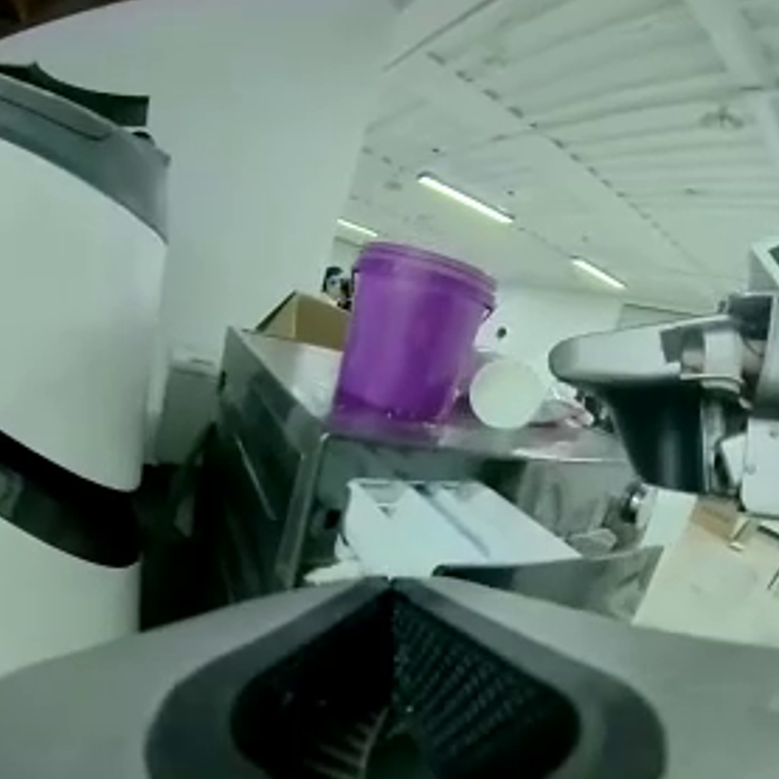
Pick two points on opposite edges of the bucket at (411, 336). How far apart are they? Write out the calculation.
True size ≈ 14.5 cm
Edge pixels: (350, 326), (475, 357)
Size in the image = √((475 − 350)² + (357 − 326)²) = 129 px
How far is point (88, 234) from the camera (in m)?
0.318
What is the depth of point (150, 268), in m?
0.403
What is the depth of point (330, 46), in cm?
150.5
